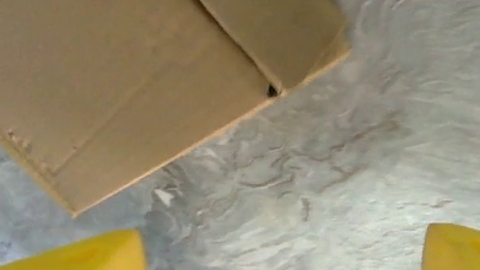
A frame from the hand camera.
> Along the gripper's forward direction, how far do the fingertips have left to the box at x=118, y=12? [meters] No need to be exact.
0.11
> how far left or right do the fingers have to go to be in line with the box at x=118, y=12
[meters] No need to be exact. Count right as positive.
-0.06
